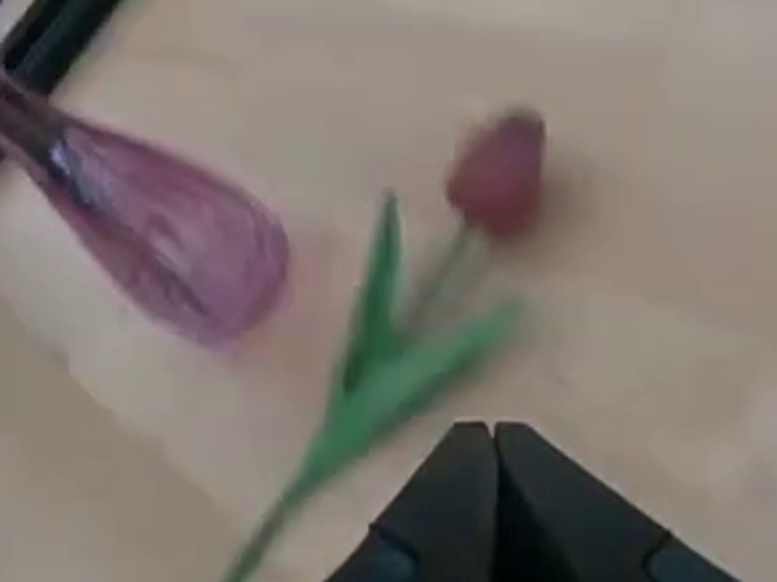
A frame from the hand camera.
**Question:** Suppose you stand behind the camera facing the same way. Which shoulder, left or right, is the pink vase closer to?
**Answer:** Left.

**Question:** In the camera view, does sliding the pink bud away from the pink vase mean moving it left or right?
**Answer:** Right.

